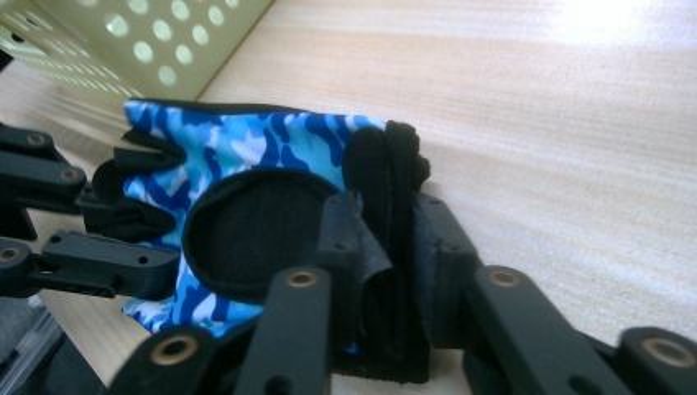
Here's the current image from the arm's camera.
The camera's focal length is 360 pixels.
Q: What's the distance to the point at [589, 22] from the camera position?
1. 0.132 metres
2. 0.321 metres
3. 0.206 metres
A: 1
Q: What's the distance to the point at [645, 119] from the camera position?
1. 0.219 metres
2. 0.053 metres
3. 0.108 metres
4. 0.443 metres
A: 3
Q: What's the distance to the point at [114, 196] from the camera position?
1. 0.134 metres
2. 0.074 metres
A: 1
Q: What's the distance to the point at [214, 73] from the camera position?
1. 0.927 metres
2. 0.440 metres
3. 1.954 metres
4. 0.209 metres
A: 4
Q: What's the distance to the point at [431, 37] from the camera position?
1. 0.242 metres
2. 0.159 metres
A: 2
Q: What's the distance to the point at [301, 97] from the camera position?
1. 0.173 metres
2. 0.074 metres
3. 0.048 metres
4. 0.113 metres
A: 1
